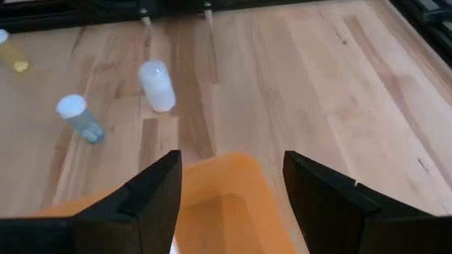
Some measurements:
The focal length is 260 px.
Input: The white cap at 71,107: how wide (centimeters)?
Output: 2.9 centimeters wide.
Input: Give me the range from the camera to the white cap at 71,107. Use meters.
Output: Close to 0.270 meters.
